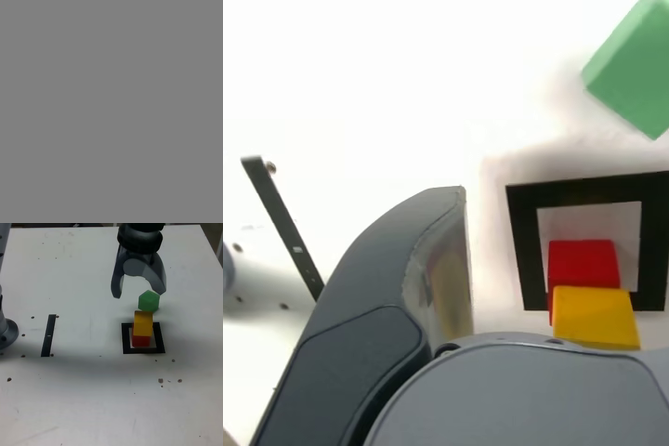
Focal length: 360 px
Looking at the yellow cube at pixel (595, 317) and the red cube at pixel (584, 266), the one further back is the red cube.
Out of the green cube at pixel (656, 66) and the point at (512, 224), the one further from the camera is the point at (512, 224).
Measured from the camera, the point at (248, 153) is 27 cm away.
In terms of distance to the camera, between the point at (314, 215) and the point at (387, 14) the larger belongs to the point at (314, 215).
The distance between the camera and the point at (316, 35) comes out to 21 cm.
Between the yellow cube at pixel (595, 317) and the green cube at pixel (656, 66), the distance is 12 cm.
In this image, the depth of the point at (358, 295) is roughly 8 cm.
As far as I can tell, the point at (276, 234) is 30 cm from the camera.
